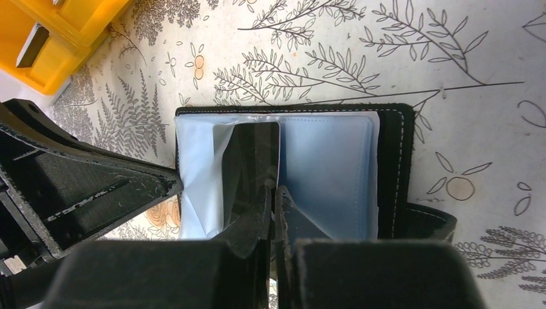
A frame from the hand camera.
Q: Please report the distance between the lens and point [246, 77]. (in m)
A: Approximately 0.168 meters.
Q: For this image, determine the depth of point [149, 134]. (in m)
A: Approximately 0.243 meters.
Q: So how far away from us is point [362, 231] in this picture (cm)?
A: Close to 12.4 centimeters.
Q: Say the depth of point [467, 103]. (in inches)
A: I'd say 4.0 inches.
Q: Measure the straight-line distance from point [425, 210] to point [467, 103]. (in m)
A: About 0.045 meters apart.
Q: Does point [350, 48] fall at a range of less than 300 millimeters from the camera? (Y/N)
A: Y
